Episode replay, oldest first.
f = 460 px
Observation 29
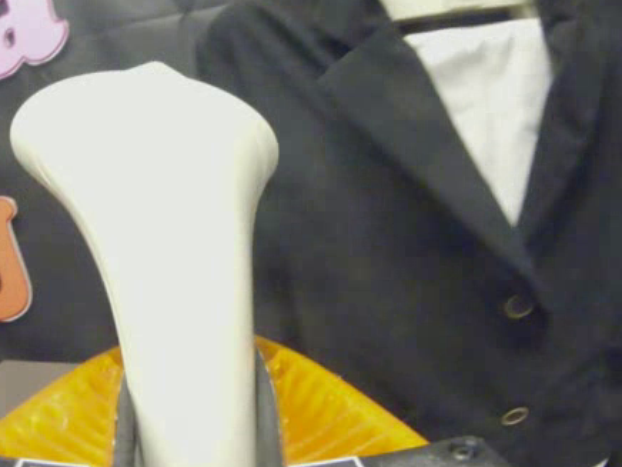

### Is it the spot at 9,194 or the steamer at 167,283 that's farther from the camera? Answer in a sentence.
In terms of distance to the camera, between the spot at 9,194 and the steamer at 167,283 the larger belongs to the spot at 9,194.

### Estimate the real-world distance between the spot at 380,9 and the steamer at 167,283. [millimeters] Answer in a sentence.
The 3D distance between the spot at 380,9 and the steamer at 167,283 comes to 280 millimeters.

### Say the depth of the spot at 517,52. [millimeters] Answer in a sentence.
The spot at 517,52 is at a depth of 304 millimeters.

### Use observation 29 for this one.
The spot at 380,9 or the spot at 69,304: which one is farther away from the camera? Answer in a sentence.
When the spot at 380,9 and the spot at 69,304 are compared by camera distance, the farther is the spot at 69,304.

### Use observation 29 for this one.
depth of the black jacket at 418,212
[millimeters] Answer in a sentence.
Seen from the camera, the black jacket at 418,212 lies at a depth of 293 millimeters.

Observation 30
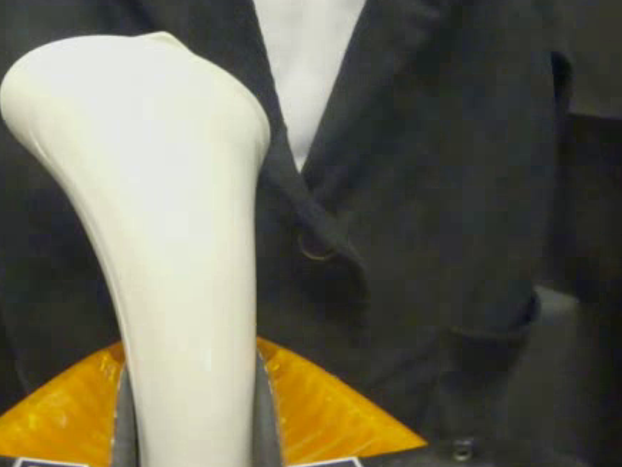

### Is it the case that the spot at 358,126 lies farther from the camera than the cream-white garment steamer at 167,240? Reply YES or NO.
YES

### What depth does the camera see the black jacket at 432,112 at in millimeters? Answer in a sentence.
Along the camera's viewing axis, the black jacket at 432,112 is 223 millimeters out.

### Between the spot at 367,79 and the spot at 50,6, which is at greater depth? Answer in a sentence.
Of the spot at 367,79 and the spot at 50,6, the camera is farther from the spot at 367,79.

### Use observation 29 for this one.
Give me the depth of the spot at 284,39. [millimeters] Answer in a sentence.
The camera depth at the spot at 284,39 is 302 millimeters.

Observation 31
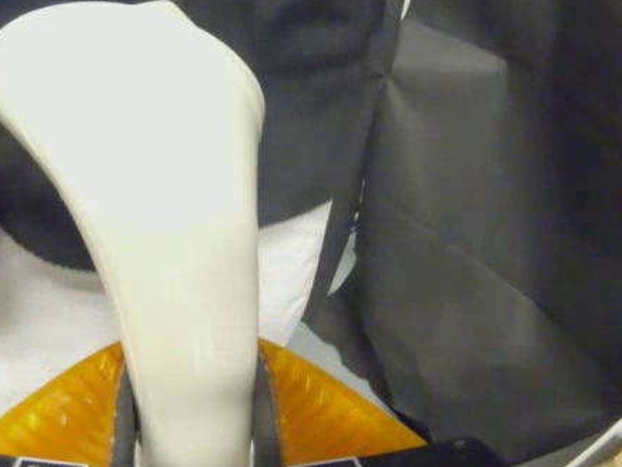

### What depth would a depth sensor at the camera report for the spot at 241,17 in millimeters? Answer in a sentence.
From the viewpoint of this photo, the spot at 241,17 is 149 millimeters away.

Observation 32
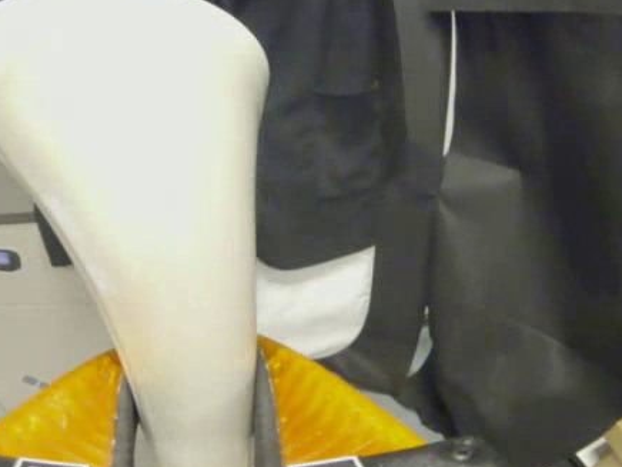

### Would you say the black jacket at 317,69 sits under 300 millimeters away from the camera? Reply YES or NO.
NO

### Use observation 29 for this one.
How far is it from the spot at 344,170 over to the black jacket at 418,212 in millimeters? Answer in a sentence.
The Euclidean distance from the spot at 344,170 to the black jacket at 418,212 measures 58 millimeters.

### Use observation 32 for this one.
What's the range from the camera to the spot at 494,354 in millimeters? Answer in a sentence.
The camera is separated from the spot at 494,354 by 1133 millimeters.

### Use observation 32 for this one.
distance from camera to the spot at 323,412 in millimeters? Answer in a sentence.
Relative to the camera, the spot at 323,412 sits at a depth of 105 millimeters.

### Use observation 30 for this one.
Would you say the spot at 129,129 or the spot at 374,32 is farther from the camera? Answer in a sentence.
Between the spot at 129,129 and the spot at 374,32, the object deeper in the scene is the spot at 374,32.

